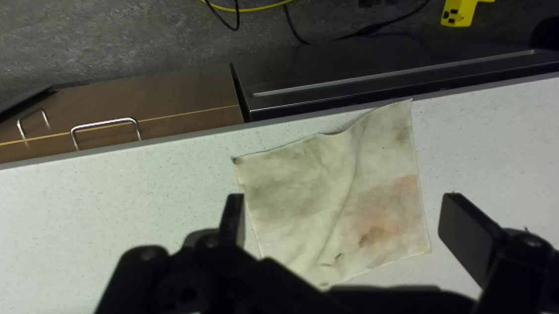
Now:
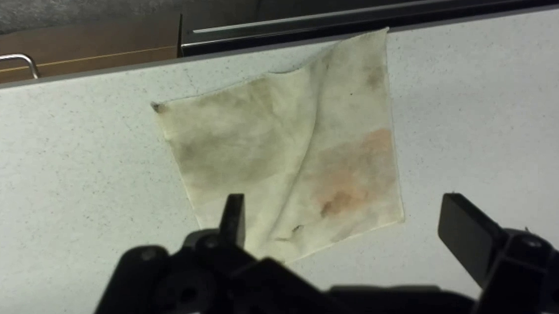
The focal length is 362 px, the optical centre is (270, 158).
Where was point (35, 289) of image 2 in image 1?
hidden
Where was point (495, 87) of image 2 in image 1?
[504, 141]
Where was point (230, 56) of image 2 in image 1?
[290, 122]
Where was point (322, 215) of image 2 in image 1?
[360, 245]
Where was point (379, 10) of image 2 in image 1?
[405, 76]
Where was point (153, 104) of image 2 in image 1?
[232, 157]
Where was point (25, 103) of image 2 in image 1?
[143, 158]
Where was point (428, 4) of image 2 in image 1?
[446, 69]
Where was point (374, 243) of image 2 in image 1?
[405, 270]
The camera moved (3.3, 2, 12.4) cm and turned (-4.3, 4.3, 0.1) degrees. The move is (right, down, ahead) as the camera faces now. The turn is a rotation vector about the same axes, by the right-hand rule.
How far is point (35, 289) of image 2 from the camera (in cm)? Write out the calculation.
Match in image 1: hidden, so can't triangulate
Depth by eye ≈ 47.8 cm
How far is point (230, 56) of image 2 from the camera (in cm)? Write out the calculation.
Match in image 1: (290, 122)
Lens distortion: small
Corrected for the turn = (290, 122) rotated by (4.3, -4.3, -0.1) degrees = (263, 94)
Disparity in y = 94 - 56 = 38 px
Pixels from centre = 94 - 158 = -64 px
Depth = (focal length × move down - pixels from centre × move ahead) / disparity = (362 × 2 - (-64) × 12.4) / 38 = (724 - (-793.6)) / 38 = 1517.6 / 38 = 39.9 cm
